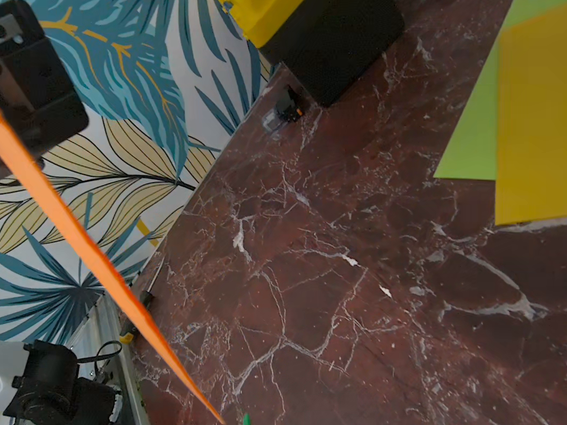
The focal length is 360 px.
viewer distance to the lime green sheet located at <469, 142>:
14.3 inches
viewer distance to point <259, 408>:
13.7 inches
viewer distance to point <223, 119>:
31.4 inches
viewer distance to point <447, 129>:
15.3 inches
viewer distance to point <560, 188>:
11.5 inches
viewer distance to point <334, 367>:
12.7 inches
